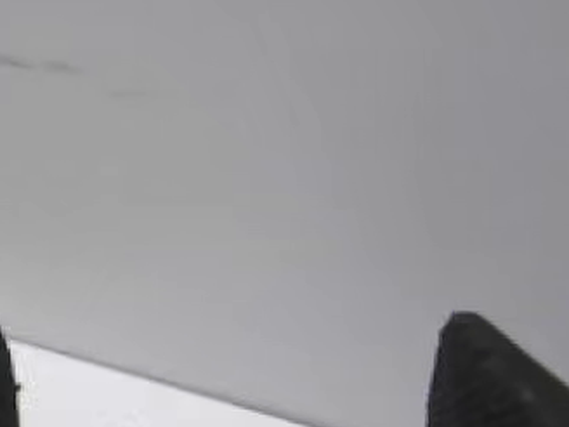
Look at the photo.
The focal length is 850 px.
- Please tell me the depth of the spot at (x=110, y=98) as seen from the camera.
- roughly 13.3 inches
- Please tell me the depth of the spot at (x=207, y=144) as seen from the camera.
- roughly 13.2 inches
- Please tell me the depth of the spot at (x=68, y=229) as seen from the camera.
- roughly 15.1 inches
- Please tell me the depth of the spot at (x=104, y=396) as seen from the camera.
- roughly 15.0 inches
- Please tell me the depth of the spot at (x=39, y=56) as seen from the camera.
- roughly 13.4 inches
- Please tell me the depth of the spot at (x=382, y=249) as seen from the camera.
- roughly 13.1 inches
